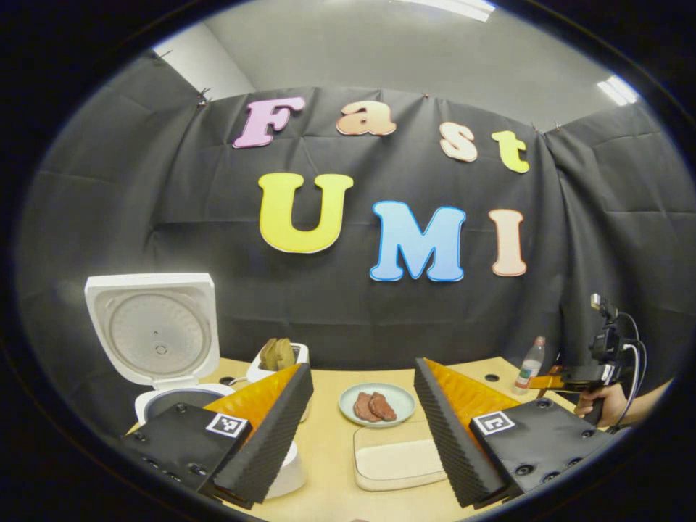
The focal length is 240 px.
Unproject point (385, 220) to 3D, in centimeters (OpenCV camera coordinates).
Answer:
(13.4, -16.6, 81.7)

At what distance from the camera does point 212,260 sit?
0.795m

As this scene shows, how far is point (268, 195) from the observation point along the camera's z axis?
2.680 ft

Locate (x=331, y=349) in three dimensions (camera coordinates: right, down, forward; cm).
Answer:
(-6.6, 38.1, 82.6)

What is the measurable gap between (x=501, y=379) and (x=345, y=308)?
0.675 metres

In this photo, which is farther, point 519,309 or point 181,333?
point 519,309

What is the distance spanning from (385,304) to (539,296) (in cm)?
71.3

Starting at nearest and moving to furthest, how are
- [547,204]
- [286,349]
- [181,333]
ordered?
[181,333], [286,349], [547,204]

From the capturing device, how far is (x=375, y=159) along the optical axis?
828 millimetres

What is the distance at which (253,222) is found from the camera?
0.819m

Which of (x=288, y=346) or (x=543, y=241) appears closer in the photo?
(x=288, y=346)

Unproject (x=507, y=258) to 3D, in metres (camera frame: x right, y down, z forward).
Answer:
(0.673, -0.016, 0.811)

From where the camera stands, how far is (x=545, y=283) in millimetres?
742

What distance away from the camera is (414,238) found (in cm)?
81.8

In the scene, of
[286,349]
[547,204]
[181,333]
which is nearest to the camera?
[181,333]

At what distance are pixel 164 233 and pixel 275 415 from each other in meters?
1.048

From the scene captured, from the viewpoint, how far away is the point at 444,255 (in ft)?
2.685

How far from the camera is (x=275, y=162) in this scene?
832 mm

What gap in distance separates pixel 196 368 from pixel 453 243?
92.0cm

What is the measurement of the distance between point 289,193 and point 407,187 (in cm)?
44.7

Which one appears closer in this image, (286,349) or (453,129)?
(286,349)

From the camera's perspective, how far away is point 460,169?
0.819 metres

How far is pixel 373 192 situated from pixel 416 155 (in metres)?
0.265
